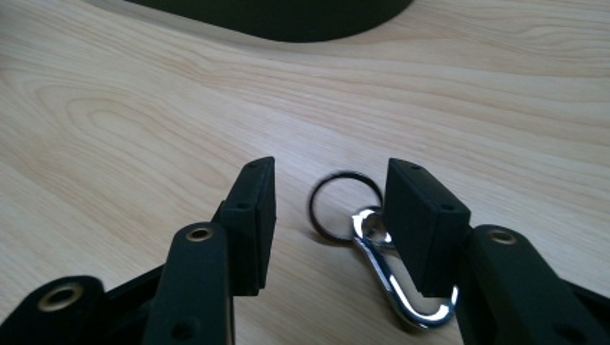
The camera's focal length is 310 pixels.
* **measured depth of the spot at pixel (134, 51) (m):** 0.204
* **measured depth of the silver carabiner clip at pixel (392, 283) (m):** 0.115
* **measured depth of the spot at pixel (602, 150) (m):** 0.132
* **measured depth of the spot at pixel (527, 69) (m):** 0.158
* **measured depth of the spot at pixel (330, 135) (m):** 0.152
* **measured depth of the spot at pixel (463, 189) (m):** 0.131
